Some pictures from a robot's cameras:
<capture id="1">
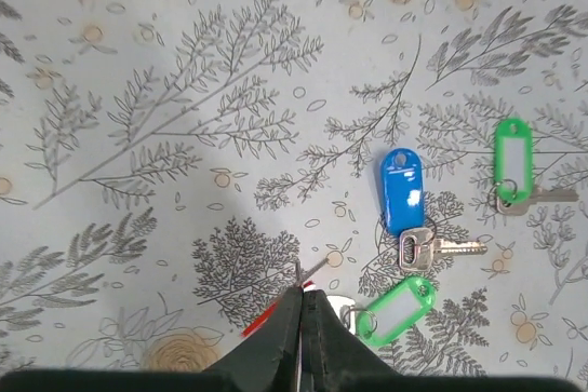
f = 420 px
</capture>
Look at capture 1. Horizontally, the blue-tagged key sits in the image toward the right.
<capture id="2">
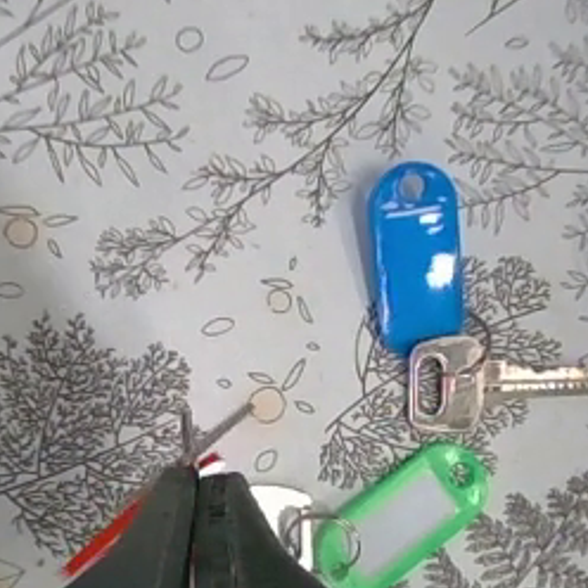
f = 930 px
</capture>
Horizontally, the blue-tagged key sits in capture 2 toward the right.
